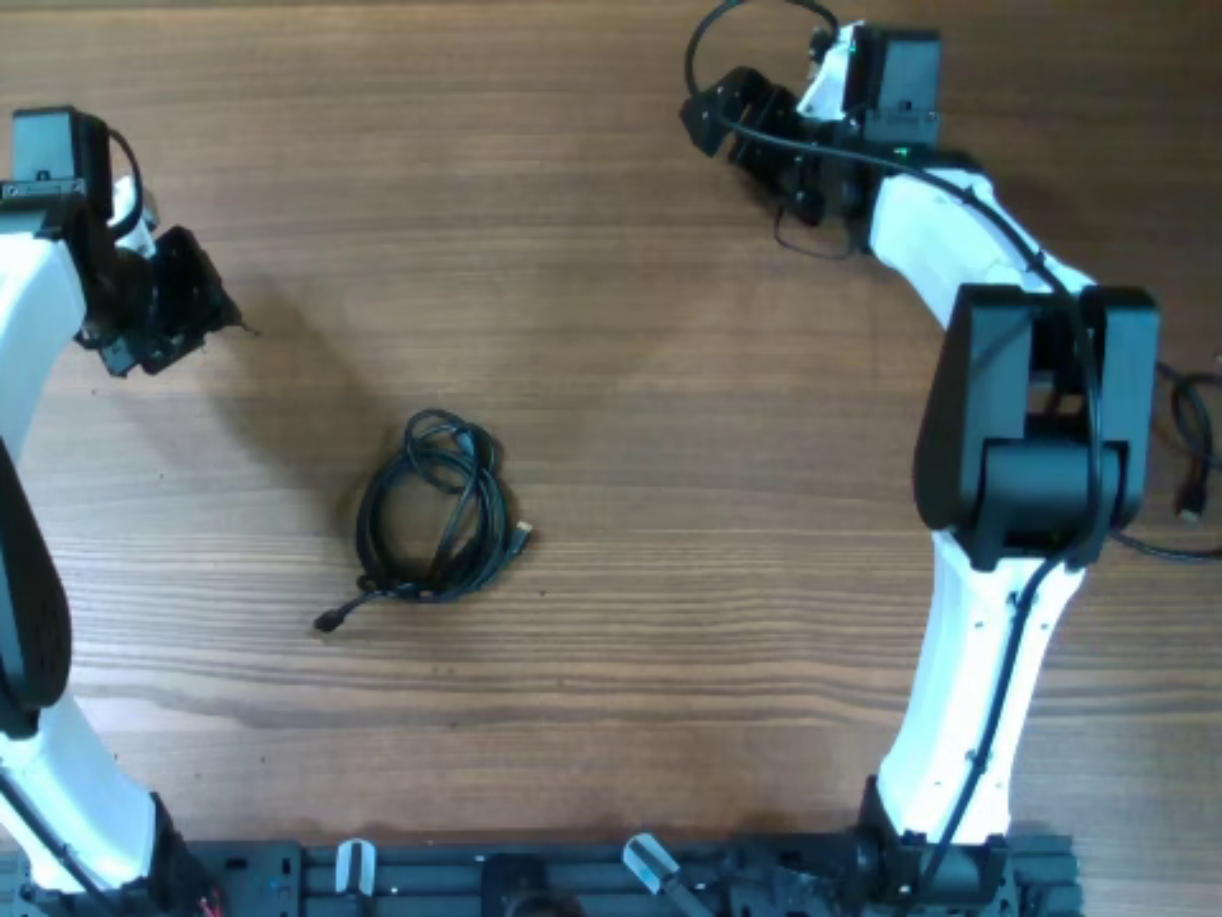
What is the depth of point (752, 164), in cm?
88.7
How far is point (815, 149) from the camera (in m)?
0.851
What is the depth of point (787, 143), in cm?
87.6
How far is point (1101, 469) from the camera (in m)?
0.563
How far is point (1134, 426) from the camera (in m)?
0.559
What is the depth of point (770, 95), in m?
0.876
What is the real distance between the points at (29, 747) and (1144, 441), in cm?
54.7
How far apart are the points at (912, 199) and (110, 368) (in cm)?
54.0
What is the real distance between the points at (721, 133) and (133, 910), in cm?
68.4
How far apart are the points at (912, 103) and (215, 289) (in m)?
0.485
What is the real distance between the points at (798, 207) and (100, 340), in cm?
54.4
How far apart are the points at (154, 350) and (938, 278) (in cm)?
50.8
